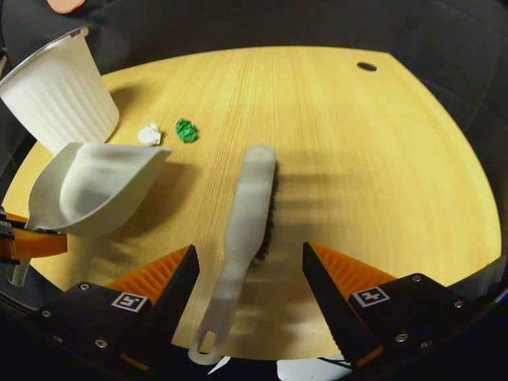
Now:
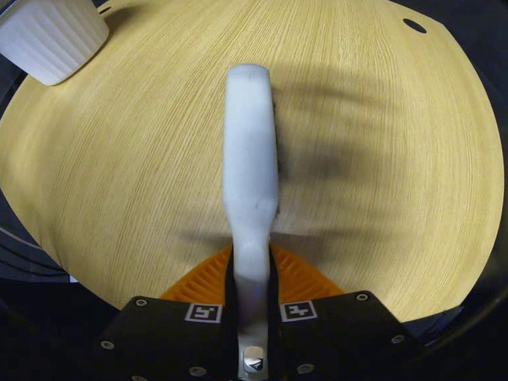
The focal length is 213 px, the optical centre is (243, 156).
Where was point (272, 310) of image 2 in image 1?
on the gripper
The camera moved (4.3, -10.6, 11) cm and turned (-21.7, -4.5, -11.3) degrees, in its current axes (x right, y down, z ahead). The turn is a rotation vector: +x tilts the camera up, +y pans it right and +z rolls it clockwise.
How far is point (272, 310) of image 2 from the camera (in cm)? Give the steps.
Same point in image 1: it moves with the camera, so can't triangulate
Depth by eye ≈ 7.0 cm
